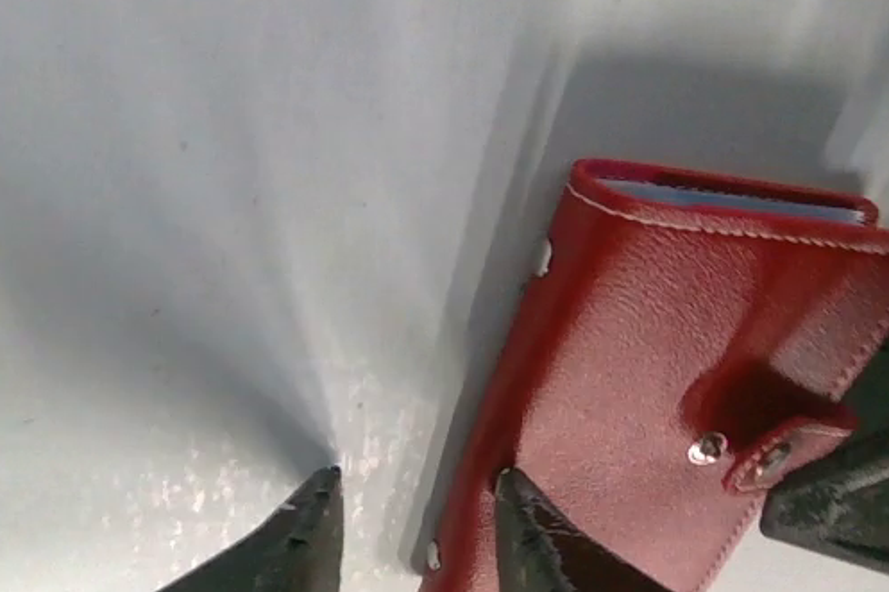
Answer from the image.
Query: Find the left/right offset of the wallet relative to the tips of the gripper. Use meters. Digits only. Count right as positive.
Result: 0.054
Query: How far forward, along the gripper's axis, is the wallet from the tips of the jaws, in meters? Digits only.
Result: 0.018
